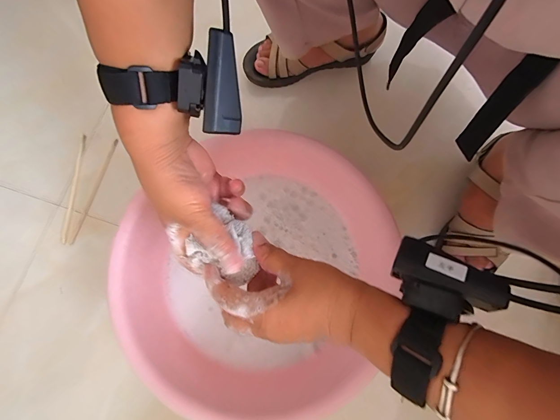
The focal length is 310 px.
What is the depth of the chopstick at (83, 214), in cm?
52.4
